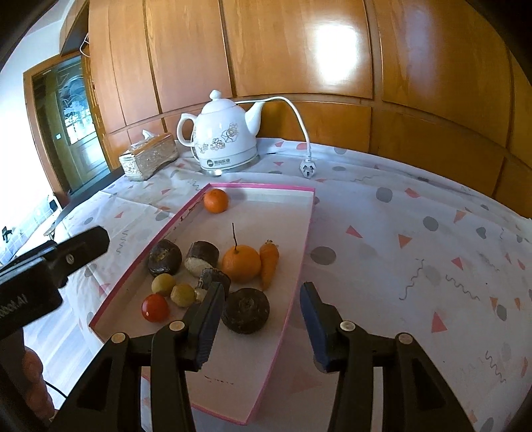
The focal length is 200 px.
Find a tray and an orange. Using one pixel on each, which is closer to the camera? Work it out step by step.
Tray: pixel (228, 387), depth ≈ 12.8 cm
Orange: pixel (215, 200), depth ≈ 30.3 cm
Depths: 12.8 < 30.3
Closer to the camera: tray
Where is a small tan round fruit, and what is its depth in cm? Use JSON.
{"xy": [183, 294], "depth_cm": 17.9}
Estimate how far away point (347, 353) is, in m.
0.060
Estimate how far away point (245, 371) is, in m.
0.139
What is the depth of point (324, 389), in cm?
12.1
